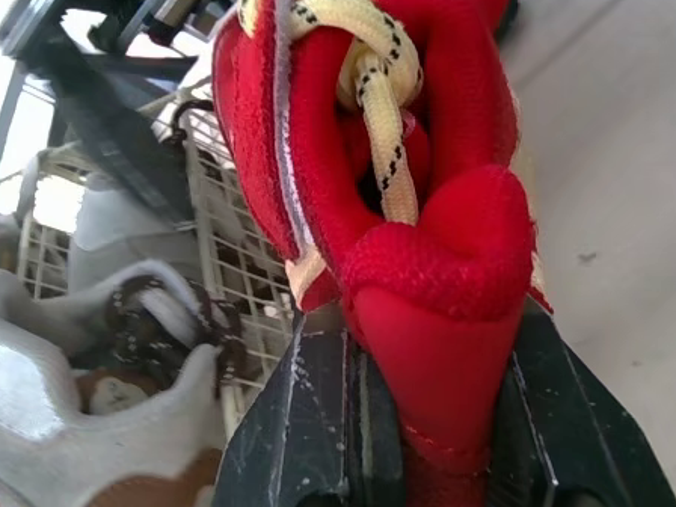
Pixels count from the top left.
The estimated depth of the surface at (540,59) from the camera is 31.7 cm.
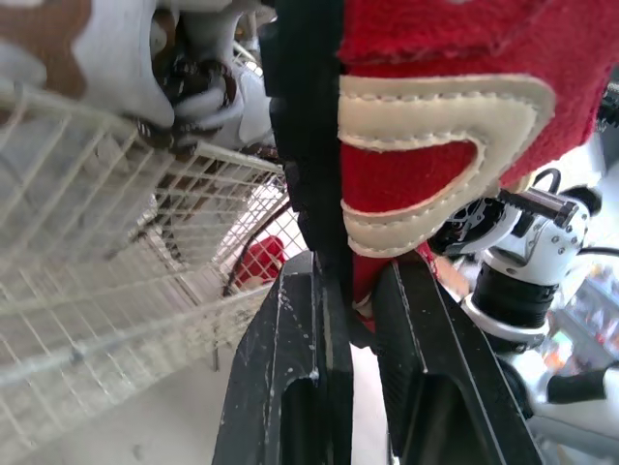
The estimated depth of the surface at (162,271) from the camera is 32.8 cm.
